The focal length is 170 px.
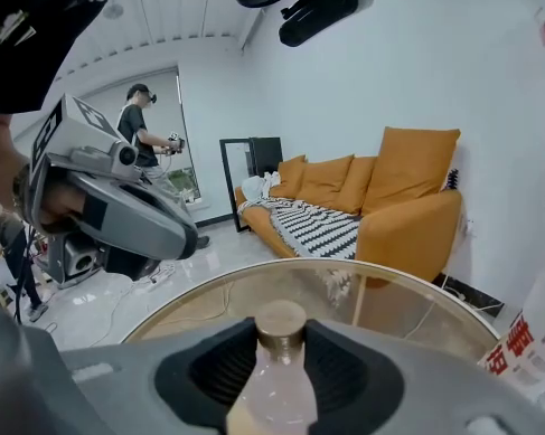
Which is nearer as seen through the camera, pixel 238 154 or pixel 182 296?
pixel 182 296

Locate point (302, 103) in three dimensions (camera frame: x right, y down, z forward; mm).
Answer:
(298, -1170, 1554)

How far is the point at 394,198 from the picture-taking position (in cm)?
68.8

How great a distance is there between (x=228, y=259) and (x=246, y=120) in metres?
2.345

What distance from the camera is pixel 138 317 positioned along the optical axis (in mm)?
885

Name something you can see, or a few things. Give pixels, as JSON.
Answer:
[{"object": "bottle", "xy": [274, 402]}]

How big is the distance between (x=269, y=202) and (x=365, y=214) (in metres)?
0.914

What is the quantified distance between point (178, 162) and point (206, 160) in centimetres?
50.4

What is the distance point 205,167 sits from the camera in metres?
2.635

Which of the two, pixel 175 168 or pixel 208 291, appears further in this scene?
pixel 175 168

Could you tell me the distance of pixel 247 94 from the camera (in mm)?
2569

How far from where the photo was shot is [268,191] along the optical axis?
191.3 cm

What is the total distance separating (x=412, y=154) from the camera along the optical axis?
0.646 meters

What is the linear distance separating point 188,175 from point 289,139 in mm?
1796

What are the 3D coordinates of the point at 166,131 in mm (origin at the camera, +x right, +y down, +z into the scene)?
(-1765, -1476, 2436)

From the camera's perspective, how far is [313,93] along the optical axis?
136.6 cm

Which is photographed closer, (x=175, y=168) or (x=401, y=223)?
(x=401, y=223)

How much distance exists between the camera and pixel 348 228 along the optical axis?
71.2cm
